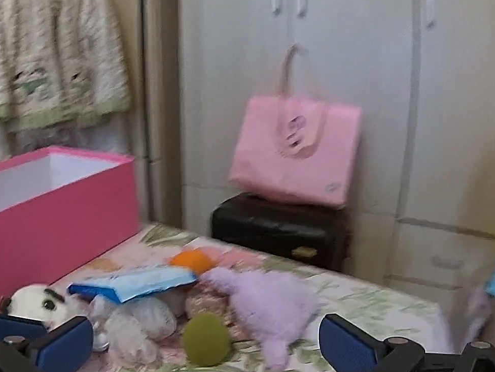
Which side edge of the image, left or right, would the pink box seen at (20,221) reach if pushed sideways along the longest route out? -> Right
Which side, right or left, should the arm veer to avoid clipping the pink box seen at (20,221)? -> Right
